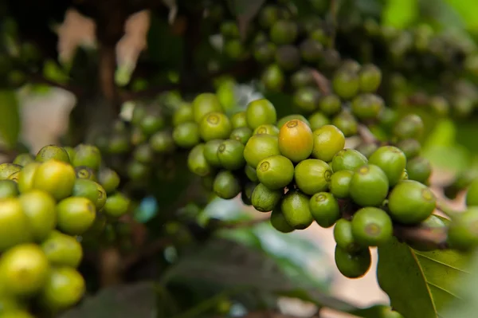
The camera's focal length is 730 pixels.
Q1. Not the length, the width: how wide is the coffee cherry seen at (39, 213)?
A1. 1.3 cm

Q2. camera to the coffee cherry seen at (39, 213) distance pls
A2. 19.3 cm

